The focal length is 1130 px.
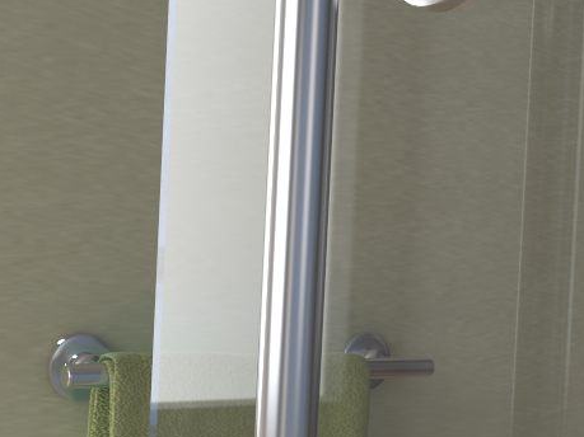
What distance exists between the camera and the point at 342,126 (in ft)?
1.13

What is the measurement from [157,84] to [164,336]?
0.38 m

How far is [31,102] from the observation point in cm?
74

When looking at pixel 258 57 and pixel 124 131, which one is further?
pixel 124 131

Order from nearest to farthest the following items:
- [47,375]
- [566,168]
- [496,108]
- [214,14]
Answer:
1. [566,168]
2. [496,108]
3. [214,14]
4. [47,375]

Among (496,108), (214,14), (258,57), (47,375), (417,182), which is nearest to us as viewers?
(496,108)

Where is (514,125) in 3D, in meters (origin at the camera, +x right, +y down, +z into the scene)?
(0.06, -0.02, 0.28)

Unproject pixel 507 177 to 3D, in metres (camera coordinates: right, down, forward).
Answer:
(0.05, -0.01, 0.28)

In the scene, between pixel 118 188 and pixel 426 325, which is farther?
pixel 118 188

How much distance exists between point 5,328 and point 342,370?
1.47 ft

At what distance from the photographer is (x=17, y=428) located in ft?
2.43

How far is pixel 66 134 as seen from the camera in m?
0.76

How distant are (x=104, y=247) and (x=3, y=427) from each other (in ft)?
0.45

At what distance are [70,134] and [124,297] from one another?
0.12 m

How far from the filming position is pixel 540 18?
10.8 inches

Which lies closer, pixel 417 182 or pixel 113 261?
pixel 417 182

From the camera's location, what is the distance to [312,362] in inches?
10.9

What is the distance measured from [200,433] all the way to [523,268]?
180 millimetres

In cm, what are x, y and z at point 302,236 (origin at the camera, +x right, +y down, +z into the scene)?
(0, 0, 27)

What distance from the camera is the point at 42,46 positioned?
748 millimetres

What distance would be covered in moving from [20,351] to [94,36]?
217 mm

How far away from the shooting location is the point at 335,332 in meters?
0.34

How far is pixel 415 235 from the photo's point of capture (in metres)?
0.31
